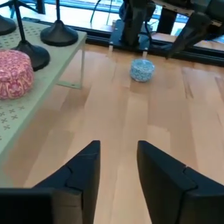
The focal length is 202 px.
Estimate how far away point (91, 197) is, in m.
0.074
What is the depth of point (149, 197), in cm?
8.6
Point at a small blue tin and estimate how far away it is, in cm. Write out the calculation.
Location: (142, 69)
Edge pixels: (131, 68), (153, 71)
Apparent span = sqrt((153 - 131)^2 + (71 - 68)^2) = 22 px
True span ≈ 5.6 cm
Distance = focal length * true span / apparent span = 202 * 5.6 / 22 = 51.4 cm
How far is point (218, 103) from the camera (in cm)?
49.8
